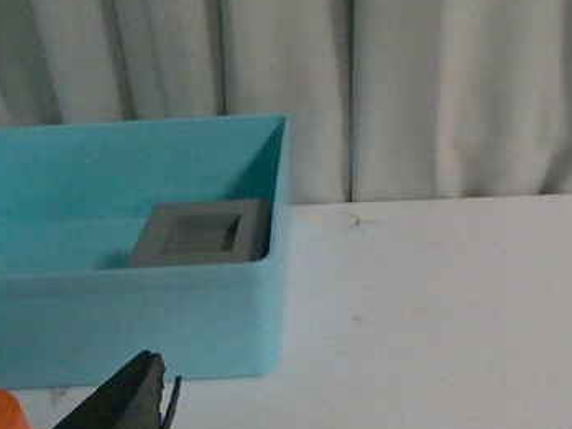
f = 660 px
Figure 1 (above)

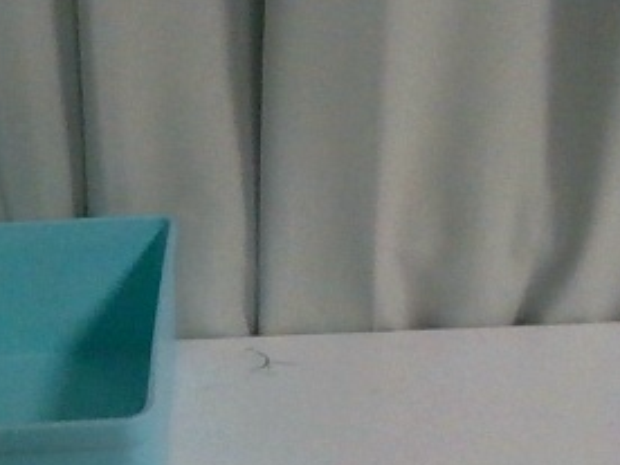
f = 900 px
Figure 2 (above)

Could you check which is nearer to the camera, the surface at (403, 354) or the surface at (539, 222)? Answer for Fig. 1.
the surface at (403, 354)
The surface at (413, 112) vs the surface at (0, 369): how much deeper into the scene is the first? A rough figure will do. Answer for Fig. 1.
around 0.13 m
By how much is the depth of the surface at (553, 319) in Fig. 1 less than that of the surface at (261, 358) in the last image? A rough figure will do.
0.14 m
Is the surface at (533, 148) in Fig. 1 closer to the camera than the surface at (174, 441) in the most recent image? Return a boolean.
false
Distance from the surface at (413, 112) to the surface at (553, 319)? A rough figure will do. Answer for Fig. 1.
around 0.22 m
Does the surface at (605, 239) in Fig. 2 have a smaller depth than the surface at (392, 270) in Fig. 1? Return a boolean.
false
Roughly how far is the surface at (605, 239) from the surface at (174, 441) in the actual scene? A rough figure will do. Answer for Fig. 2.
around 0.33 m
